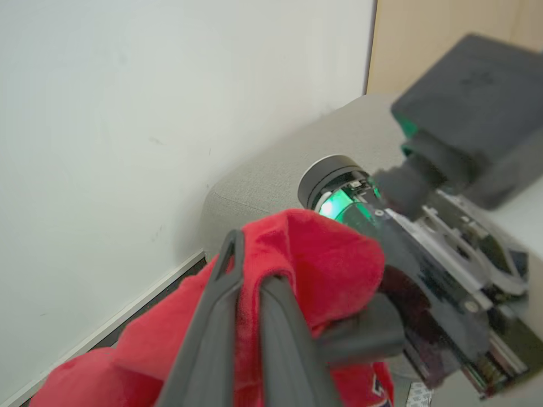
### What distance is the spot at (73, 155) from the camera at? Give it in m.
0.468 m

### What distance is the spot at (60, 328) from the camera at? Give it in m.
0.502 m

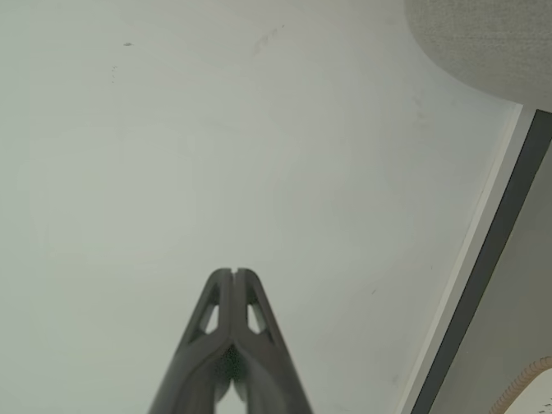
### What distance is the spot at (85, 382) from the camera at? Give it in m.
0.653 m

### What distance is the spot at (426, 123) from the camera at? Give it in m.
0.578 m

